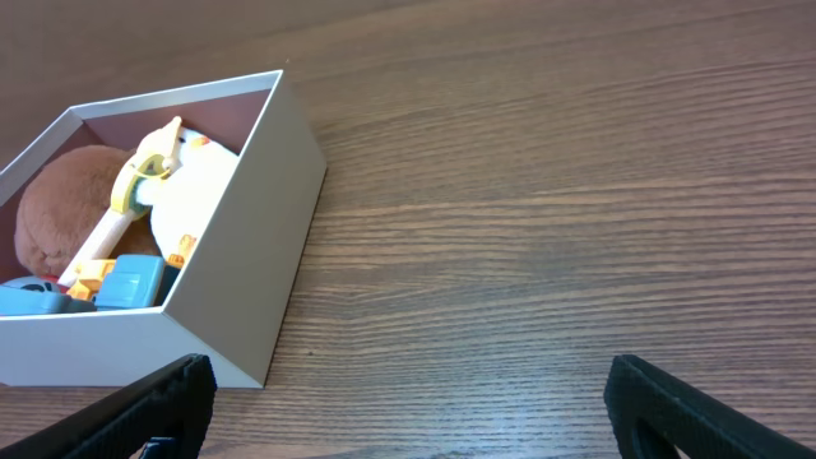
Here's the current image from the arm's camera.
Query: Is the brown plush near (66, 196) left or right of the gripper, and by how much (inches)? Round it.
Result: Close to 9 in left.
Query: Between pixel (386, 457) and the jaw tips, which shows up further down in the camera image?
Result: Pixel (386, 457) is further down in the camera image.
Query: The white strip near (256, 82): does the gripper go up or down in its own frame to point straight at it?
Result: Shift up.
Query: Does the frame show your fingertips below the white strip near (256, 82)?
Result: Yes.
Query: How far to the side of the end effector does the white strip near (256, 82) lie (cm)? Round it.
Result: Looks like 11 cm left.
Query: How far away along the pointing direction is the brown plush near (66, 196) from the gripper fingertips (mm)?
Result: About 179 mm, forward only.
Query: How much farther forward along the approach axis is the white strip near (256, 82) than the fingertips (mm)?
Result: That'd be 246 mm.
